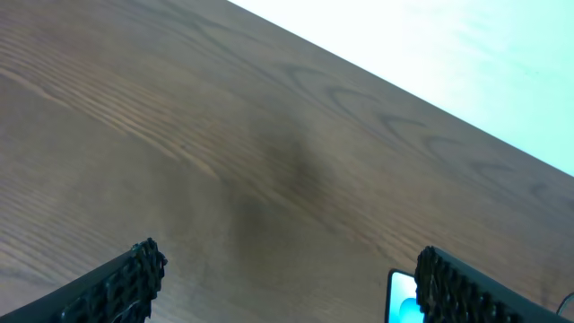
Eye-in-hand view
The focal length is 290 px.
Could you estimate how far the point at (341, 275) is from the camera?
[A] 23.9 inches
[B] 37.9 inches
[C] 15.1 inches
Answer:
[C]
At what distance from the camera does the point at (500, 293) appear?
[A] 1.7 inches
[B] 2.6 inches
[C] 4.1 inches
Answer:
[B]
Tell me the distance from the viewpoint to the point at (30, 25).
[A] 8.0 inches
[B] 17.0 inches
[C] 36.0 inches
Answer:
[B]
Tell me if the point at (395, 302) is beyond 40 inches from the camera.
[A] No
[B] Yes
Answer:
[A]
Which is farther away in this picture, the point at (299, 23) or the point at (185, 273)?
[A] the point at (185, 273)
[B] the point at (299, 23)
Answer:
[B]
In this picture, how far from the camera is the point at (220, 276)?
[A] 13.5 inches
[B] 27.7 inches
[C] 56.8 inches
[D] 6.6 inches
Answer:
[A]
